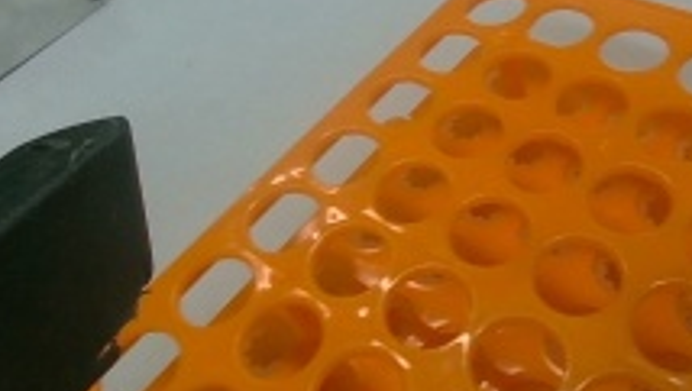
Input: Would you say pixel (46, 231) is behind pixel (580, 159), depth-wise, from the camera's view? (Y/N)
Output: N
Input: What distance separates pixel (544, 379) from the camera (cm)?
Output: 13.4 centimetres
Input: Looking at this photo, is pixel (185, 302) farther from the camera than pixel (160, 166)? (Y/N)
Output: N
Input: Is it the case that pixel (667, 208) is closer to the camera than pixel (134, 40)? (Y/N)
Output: Y
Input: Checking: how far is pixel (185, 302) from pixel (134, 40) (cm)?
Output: 18.4 centimetres
